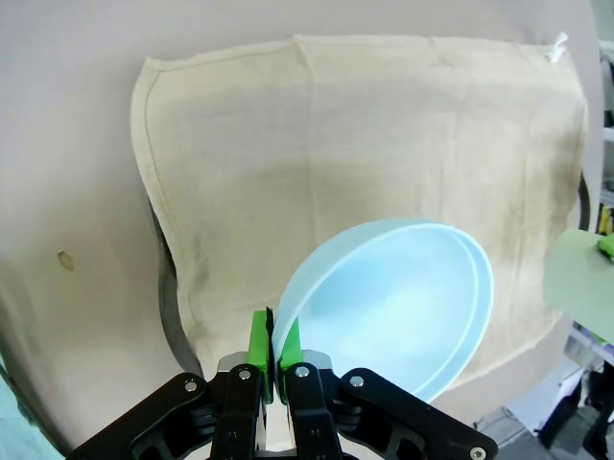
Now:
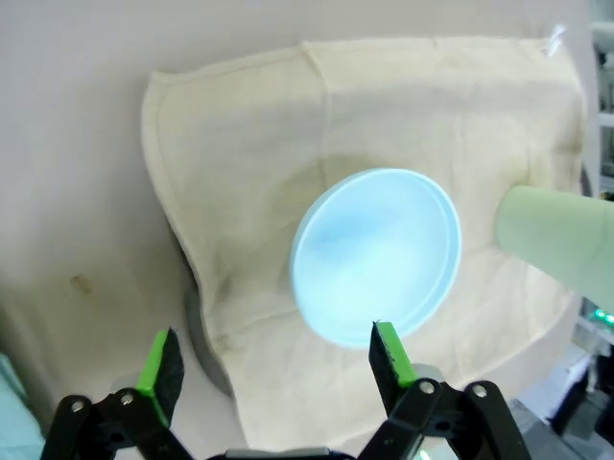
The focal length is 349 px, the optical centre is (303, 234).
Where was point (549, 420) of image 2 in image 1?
[537, 432]
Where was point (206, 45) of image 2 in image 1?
[199, 34]
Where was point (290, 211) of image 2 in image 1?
[271, 201]
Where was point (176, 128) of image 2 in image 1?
[161, 113]
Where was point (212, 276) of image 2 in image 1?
[190, 261]
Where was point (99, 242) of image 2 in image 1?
[84, 221]
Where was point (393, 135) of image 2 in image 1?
[382, 132]
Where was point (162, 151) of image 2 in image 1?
[147, 135]
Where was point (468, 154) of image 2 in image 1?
[460, 156]
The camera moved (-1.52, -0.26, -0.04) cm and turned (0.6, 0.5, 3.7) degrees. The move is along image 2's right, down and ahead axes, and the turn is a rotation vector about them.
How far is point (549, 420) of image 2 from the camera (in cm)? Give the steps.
Same point in image 1: (537, 432)
Lens distortion: too large to triangulate
Depth ~ 153.2 cm
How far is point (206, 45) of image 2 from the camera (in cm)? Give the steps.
Same point in image 1: (199, 34)
Lens distortion: too large to triangulate
Depth ~ 18.6 cm
